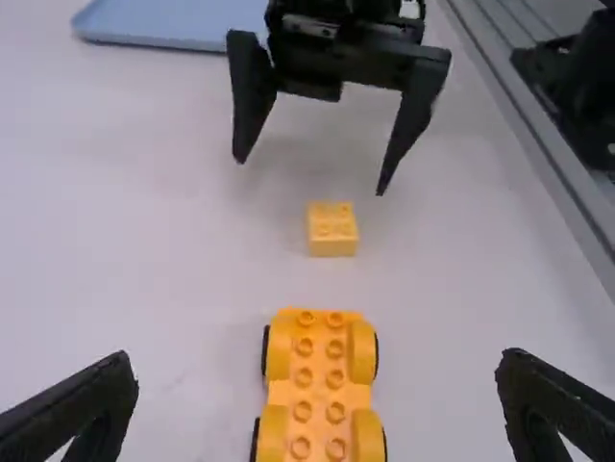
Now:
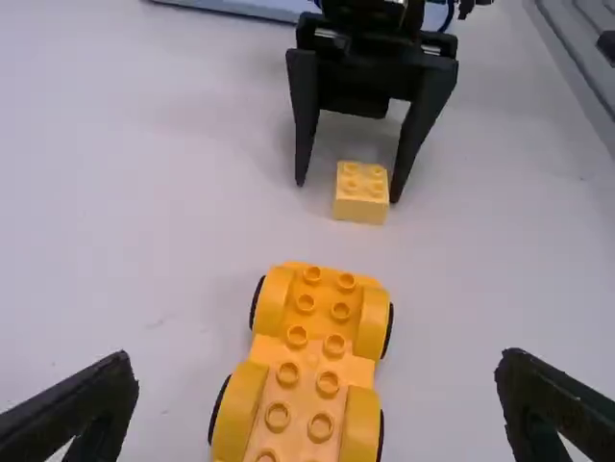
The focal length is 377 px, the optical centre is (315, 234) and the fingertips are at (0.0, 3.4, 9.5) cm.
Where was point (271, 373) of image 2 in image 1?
[289, 412]
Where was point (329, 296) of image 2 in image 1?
[323, 336]
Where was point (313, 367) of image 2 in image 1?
[322, 400]
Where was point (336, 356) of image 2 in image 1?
[338, 387]
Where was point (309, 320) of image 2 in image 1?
[312, 360]
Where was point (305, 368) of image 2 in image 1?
[315, 402]
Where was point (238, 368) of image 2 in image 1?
[264, 412]
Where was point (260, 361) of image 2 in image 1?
[279, 403]
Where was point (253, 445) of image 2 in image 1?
out of view
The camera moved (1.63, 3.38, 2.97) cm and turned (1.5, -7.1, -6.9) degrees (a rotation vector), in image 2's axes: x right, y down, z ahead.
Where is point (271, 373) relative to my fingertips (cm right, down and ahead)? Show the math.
In image 1: (289, 412)
Lens distortion: small
With the camera's turn undone = (289, 412) rotated by (-1.5, 7.1, 6.9) degrees = (314, 422)
Parallax in y = 422 - 373 = 49 px
Pixels from centre = 422 - 234 = 188 px
Depth = (focal length * move down - pixels from centre * move ahead) / parallax = (377 * 3.38 - 188 * 2.97) / 49 = (1274.26 - 558.36) / 49 = 715.9 / 49 = 14.6 cm
Right of the camera = (x - centre x) * depth / focal length = (271 - 315) * 14.6 / 377 = -1.7 cm
Down from the camera = (y - centre y) * depth / focal length = (373 - 234) * 14.6 / 377 = 5.4 cm
From the fingertips = (right, down, depth) - fingertips = (-1.7, 5.4, 14.6) - (0.0, 3.4, 9.5) = (-1.7, 2.0, 5.1) cm
Between the fingers? no
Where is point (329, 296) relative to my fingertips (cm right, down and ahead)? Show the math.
In image 1: (323, 336)
Lens distortion: small
With the camera's turn undone = (323, 336) rotated by (-1.5, 7.1, 6.9) degrees = (357, 351)
Parallax in y = 351 - 296 = 55 px
Pixels from centre = 351 - 234 = 117 px
Depth = (focal length * move down - pixels from centre * move ahead) / parallax = (377 * 3.38 - 117 * 2.97) / 55 = (1274.26 - 347.49) / 55 = 926.77 / 55 = 16.9 cm
Right of the camera = (x - centre x) * depth / focal length = (329 - 315) * 16.9 / 377 = 0.6 cm
Down from the camera = (y - centre y) * depth / focal length = (296 - 234) * 16.9 / 377 = 2.8 cm
From the fingertips = (right, down, depth) - fingertips = (0.6, 2.8, 16.9) - (0.0, 3.4, 9.5) = (0.6, -0.6, 7.4) cm
Between the fingers? no
